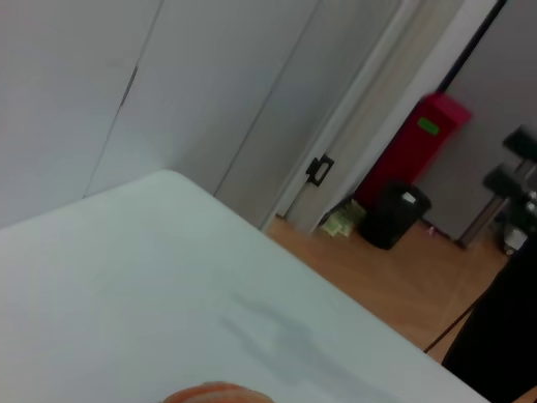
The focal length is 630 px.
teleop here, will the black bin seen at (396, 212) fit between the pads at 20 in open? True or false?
True.
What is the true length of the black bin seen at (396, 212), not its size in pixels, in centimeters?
around 28.8 cm
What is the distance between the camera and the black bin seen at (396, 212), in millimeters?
Approximately 2550 mm.
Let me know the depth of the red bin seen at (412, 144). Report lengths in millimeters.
Looks like 2621 mm.
